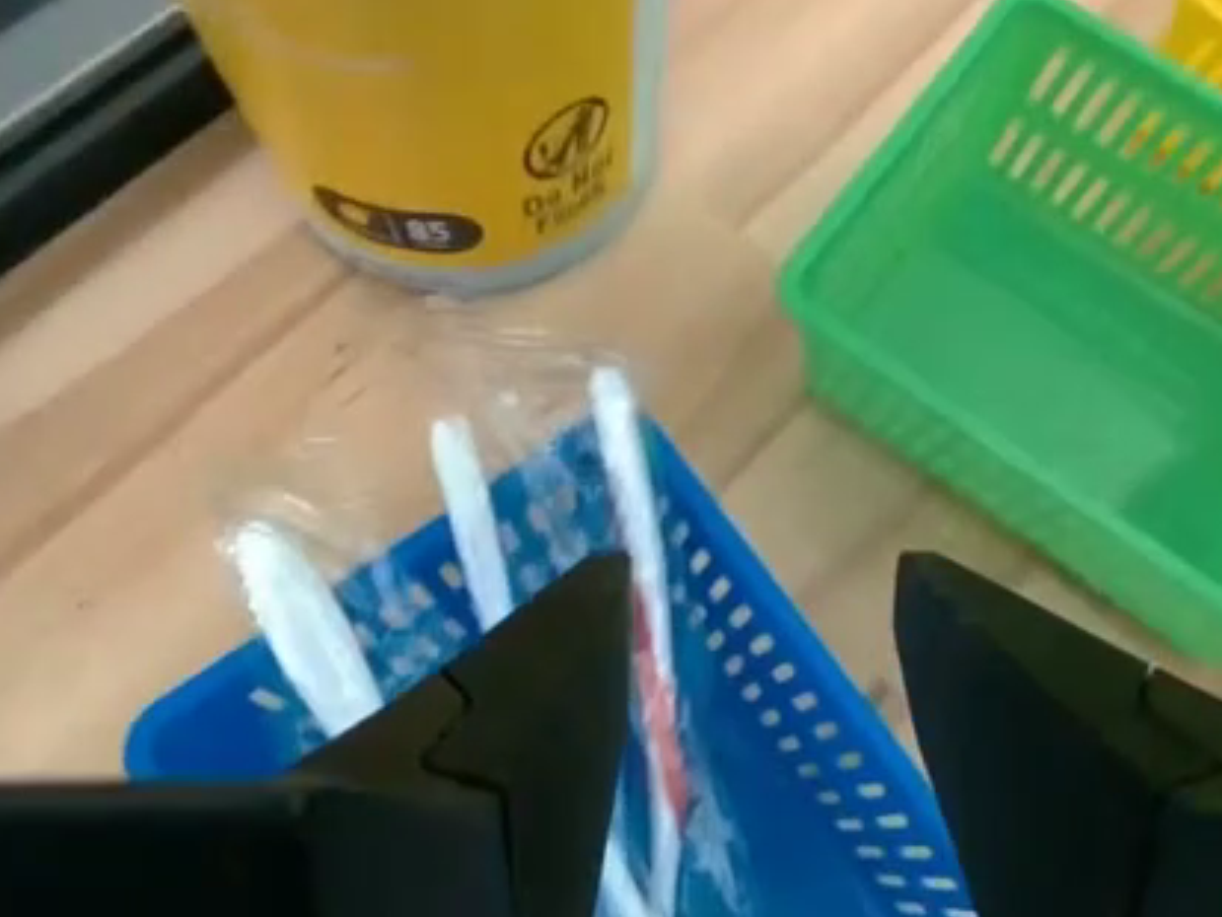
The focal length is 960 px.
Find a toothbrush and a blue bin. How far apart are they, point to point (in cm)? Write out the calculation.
Toothbrush: pixel (619, 424), depth ~ 17.9 cm
Blue bin: pixel (847, 874), depth ~ 19.1 cm
Gap across the image ~ 10.0 cm
Depth gap = 19.1 - 17.9 = 1.2 cm
Distance = sqrt(gap across the image**2 + depth gap**2) = sqrt(10.0**2 + 1.2**2) = 10.1 cm
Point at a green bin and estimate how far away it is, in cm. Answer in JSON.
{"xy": [1143, 323], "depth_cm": 26.7}
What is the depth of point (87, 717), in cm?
22.0
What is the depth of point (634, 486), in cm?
17.7
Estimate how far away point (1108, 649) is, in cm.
7.9
